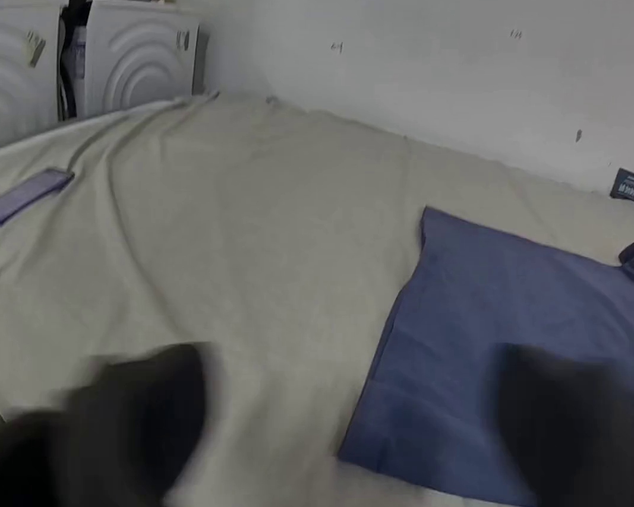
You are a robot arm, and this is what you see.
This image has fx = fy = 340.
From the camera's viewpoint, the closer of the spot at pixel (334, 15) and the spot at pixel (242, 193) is the spot at pixel (242, 193).
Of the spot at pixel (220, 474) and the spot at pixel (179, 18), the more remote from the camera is the spot at pixel (179, 18).
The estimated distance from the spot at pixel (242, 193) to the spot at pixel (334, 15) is 987 millimeters.
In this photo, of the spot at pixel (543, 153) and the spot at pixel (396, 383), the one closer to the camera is the spot at pixel (396, 383).
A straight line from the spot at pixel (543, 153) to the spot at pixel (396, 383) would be 1166 millimeters long.
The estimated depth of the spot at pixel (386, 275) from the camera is 398 millimeters.
